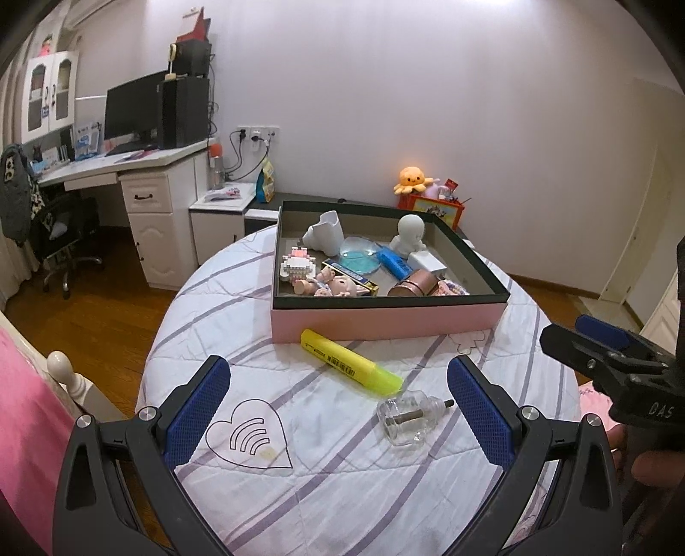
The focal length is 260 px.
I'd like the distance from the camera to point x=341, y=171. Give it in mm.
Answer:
Depth: 1380 mm.
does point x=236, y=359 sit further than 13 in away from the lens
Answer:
no
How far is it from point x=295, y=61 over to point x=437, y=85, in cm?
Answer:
About 75.7 cm.
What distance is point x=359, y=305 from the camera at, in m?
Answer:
I'd say 0.239 m.
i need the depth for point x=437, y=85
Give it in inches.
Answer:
The camera is 41.3 in from point x=437, y=85.
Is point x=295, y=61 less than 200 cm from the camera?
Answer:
yes
